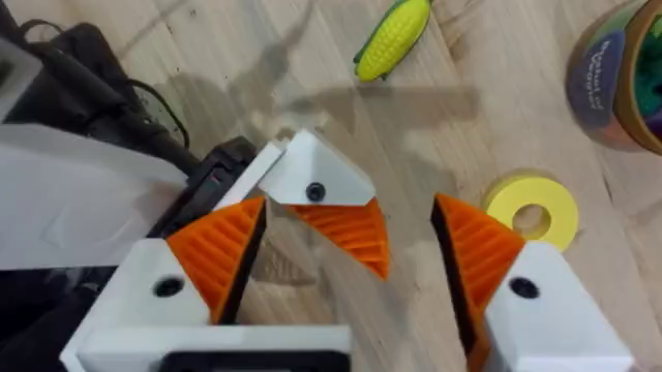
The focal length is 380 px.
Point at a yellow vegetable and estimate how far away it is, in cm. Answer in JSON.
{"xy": [393, 37], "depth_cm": 32.1}
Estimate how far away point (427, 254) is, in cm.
39.3
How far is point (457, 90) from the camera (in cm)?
35.7
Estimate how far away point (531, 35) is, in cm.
34.3
